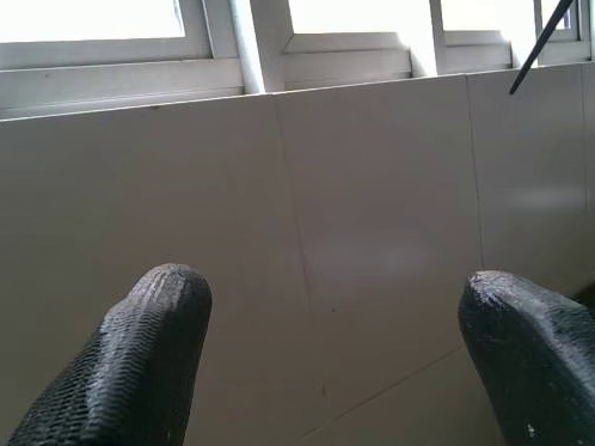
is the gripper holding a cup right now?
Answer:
no, there's nothing between the fingers.
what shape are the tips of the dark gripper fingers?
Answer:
they're rounded and taper toward the end.
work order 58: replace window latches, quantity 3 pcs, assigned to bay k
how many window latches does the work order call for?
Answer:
3 pcs
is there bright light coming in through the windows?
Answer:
yes, it's very bright
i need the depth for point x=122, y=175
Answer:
26.8 cm.
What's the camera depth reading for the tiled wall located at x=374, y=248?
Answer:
37.8 cm.
